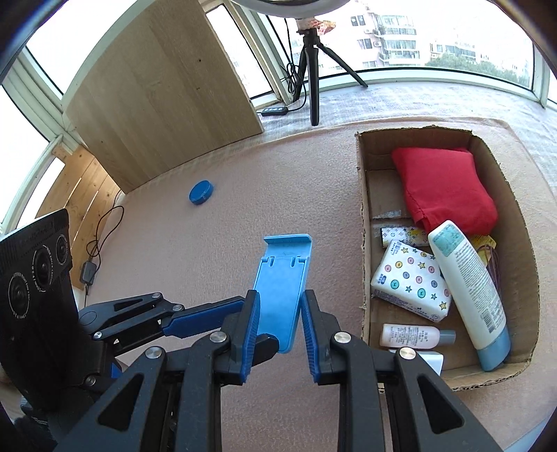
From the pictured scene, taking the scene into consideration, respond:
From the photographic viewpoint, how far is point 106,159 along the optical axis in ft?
1.543

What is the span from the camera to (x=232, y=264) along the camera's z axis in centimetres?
27.5

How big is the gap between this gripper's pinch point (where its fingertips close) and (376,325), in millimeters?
105

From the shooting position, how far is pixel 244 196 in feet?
1.067

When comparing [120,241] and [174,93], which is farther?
[120,241]

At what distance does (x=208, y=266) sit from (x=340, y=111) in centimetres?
36.5

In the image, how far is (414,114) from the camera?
27.8 cm

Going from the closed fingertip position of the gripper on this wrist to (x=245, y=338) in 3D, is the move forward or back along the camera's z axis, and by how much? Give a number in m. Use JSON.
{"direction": "back", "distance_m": 0.052}

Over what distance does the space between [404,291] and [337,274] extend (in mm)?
79

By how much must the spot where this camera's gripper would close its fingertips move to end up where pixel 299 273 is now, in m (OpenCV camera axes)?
(0.011, -0.017, 0.001)

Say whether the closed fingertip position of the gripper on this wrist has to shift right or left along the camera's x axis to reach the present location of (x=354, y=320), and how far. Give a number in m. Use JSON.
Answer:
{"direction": "right", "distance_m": 0.071}

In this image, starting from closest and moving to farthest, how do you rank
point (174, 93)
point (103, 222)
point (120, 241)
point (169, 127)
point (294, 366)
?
1. point (294, 366)
2. point (174, 93)
3. point (169, 127)
4. point (120, 241)
5. point (103, 222)

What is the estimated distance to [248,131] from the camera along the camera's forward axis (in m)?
0.403

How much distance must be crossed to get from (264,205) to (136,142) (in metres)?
0.430

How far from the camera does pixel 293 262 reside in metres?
0.134

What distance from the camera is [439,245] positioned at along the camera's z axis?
13.5cm

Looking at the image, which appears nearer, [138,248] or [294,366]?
[294,366]

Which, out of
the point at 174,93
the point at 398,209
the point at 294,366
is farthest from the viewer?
the point at 174,93

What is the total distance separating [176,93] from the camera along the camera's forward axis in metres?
0.330

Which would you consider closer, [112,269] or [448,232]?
[448,232]

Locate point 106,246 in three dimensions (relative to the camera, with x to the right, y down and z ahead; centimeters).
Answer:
(-52.3, 1.7, 49.1)

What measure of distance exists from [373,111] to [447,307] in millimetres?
352

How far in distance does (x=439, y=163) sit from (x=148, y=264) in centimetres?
47.2

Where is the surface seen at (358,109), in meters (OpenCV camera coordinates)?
(0.151, -0.255, 0.337)

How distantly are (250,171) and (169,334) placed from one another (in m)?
0.295

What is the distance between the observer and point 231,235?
0.298 m

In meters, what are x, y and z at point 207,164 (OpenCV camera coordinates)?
(-0.155, -0.165, 0.424)
